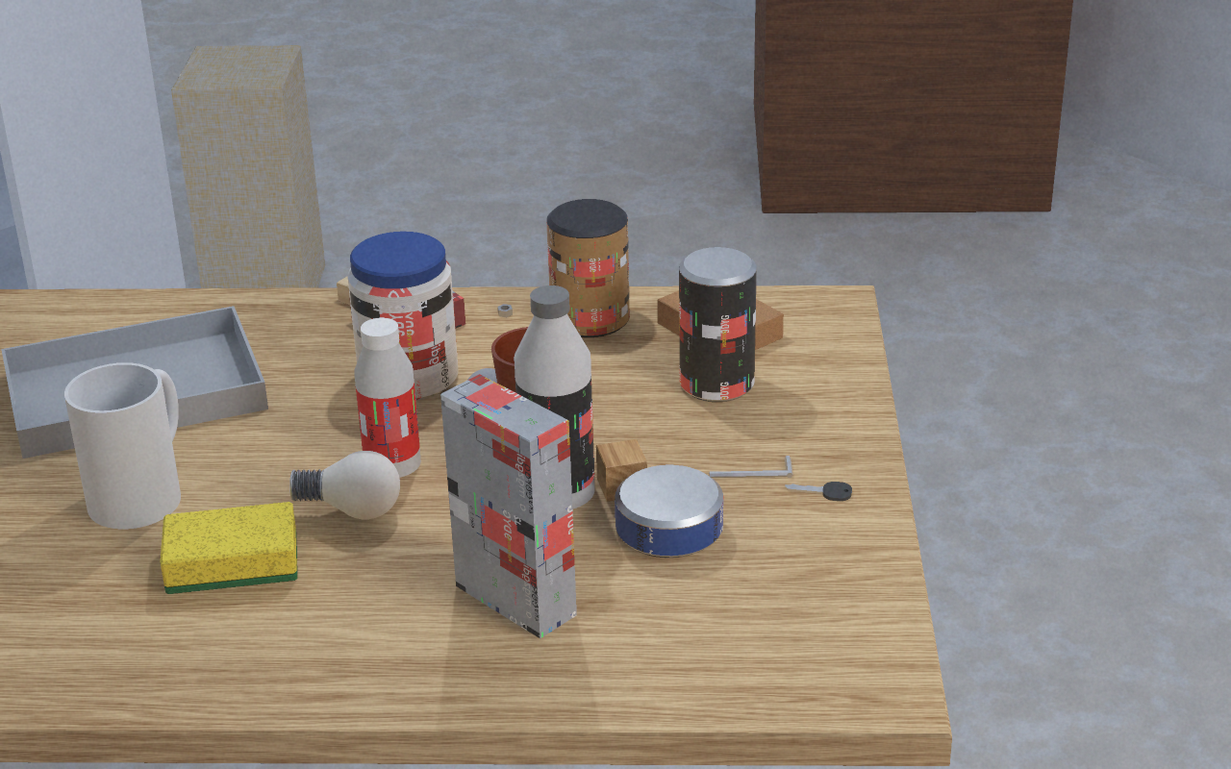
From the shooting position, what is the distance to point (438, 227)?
407.6 cm

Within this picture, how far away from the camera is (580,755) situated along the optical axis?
53.24 inches

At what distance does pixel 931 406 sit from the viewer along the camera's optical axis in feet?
11.29

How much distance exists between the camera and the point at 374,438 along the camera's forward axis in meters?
1.59

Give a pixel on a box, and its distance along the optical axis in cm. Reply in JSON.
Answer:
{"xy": [511, 504], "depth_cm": 138.7}

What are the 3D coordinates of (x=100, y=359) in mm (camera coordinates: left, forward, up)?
(470, 1783, 23)

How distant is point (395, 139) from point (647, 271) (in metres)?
0.87

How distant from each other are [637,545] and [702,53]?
3.48 metres

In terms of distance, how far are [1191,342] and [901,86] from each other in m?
0.79

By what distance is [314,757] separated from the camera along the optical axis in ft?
4.46

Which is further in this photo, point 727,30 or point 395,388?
point 727,30

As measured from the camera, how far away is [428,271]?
5.439ft

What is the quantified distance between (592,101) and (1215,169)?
1.42m

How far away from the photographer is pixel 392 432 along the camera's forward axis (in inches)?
62.60

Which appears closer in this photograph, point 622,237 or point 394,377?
point 394,377

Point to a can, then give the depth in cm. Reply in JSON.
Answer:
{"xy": [590, 263], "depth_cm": 175.8}

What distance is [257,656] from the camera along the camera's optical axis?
1421 mm

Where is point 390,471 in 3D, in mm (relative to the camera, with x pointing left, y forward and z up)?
(178, 1545, -69)

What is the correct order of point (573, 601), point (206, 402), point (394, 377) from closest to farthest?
point (573, 601)
point (394, 377)
point (206, 402)
